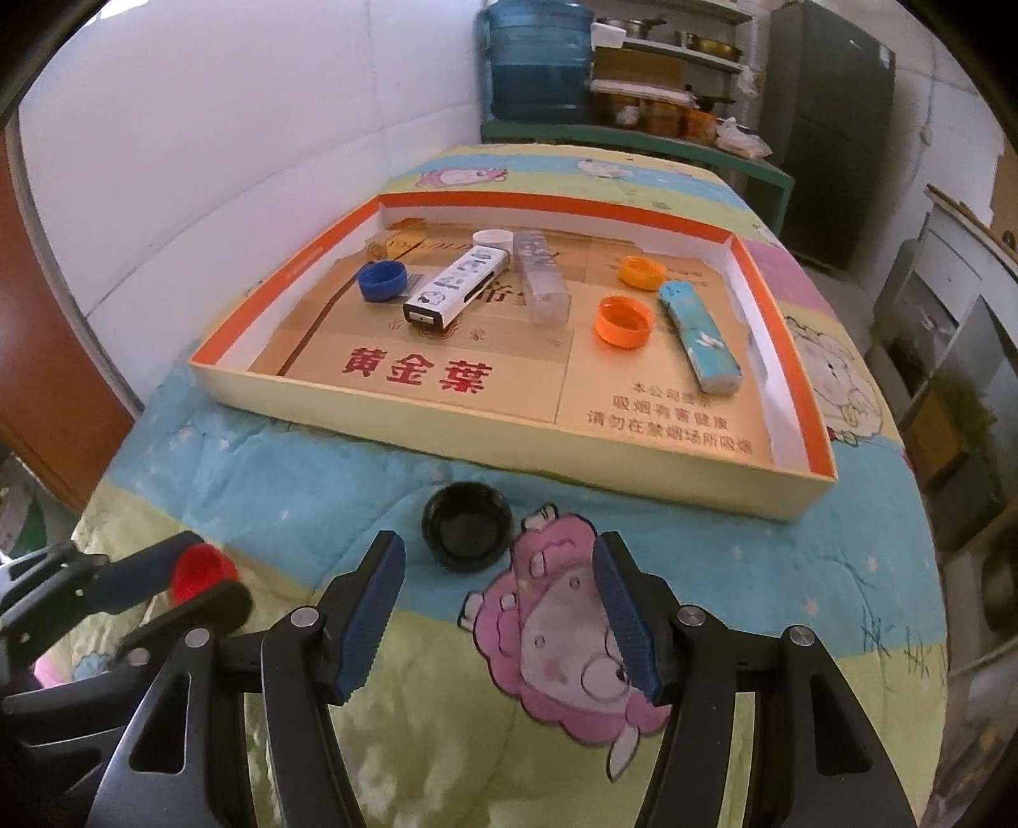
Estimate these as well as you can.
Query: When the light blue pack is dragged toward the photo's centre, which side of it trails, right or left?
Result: Right
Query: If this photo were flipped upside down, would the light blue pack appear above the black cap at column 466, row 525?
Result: No
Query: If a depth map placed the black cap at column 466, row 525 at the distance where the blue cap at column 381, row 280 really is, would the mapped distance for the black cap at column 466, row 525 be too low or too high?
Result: Too high
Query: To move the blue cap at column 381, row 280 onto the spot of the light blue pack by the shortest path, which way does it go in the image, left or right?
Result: Right
